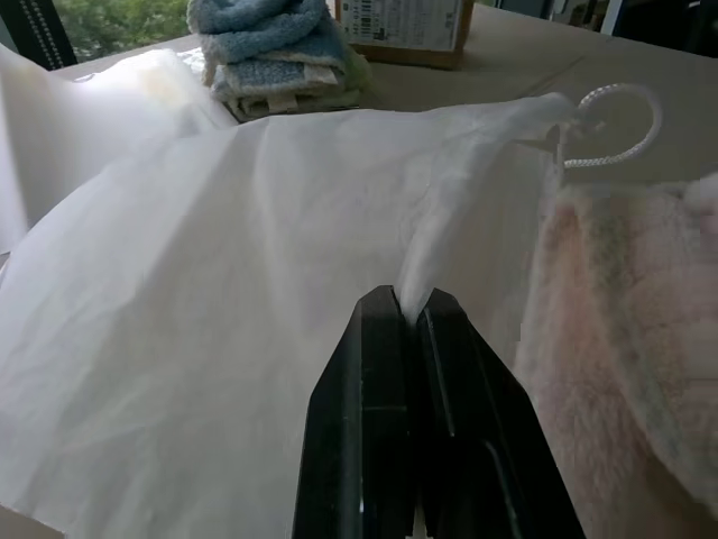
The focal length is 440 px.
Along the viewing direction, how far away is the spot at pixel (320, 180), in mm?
140 mm or so.

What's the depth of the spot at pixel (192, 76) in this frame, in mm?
The spot at pixel (192, 76) sits about 375 mm away.

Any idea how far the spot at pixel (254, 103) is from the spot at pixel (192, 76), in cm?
Best guess: 6.9 cm.

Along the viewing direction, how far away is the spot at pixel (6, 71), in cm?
I'd say 30.9 cm.

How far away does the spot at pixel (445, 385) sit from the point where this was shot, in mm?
63 mm from the camera.

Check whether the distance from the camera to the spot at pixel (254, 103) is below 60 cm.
yes

